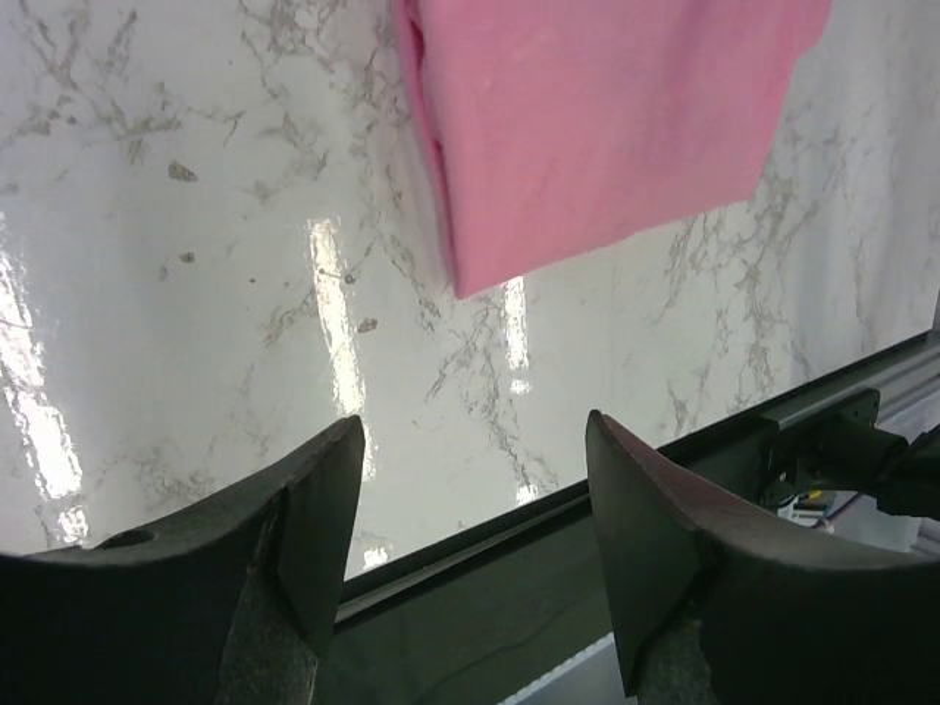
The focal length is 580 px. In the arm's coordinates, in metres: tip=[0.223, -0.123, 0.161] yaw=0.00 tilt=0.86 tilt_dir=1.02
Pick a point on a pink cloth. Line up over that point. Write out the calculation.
Pink cloth: at (585, 124)
Spot straight below the gripper: (313, 347)
Gap right in the picture ≈ 0.145 m
Gap up in the picture ≈ 0.112 m
Picture right, in the arm's axes = (cos(yaw), sin(yaw)) = (cos(0.00), sin(0.00)) = (1.000, 0.000)
Picture up, in the arm's axes = (-sin(yaw), cos(yaw)) = (0.000, 1.000)
Move = gap right · picture right + gap up · picture up = 0.145 · (1.000, 0.000) + 0.112 · (0.000, 1.000) = (0.145, 0.112) m
New position = tip + move = (0.223, -0.123) + (0.145, 0.112) = (0.368, -0.011) m
Distance to move = √(0.145² + 0.112²) = 0.183 m
Lined up before moving (within 0.02 m)? 0.183 ≥ 0.02, so no
